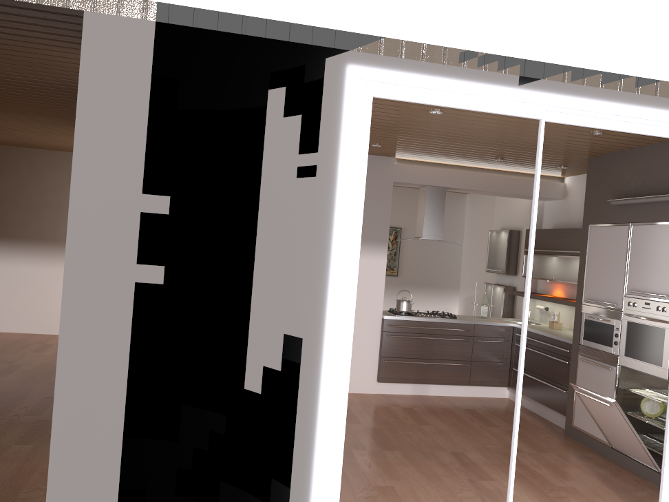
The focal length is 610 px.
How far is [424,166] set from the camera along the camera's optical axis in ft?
23.1

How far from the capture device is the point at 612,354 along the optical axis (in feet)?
17.5

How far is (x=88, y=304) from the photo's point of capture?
308 cm

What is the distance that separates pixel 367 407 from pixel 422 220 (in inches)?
88.3

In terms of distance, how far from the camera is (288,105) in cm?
325

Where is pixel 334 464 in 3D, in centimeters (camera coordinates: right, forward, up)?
(0, 337, -118)

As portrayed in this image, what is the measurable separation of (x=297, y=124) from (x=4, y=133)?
590 centimetres

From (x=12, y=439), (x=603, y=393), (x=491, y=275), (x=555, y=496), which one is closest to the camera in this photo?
(x=555, y=496)

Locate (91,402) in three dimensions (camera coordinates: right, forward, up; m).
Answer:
(-1.22, 3.09, -0.76)

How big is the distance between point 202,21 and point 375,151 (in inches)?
143

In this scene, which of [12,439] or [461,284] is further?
[461,284]

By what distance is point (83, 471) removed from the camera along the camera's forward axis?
3.09 m

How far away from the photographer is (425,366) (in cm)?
698

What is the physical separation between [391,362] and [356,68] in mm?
4270

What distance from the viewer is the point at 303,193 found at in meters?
3.27

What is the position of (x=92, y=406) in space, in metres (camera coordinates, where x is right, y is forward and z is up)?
(-1.22, 3.09, -0.79)

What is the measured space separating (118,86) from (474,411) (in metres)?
5.00

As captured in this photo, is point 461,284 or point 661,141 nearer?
point 661,141

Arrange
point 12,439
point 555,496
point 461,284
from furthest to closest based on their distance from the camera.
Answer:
point 461,284 > point 12,439 > point 555,496

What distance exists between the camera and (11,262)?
8917 mm

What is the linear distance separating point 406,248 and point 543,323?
311 centimetres

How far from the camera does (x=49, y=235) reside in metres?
9.00

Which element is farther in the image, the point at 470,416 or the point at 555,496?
the point at 470,416
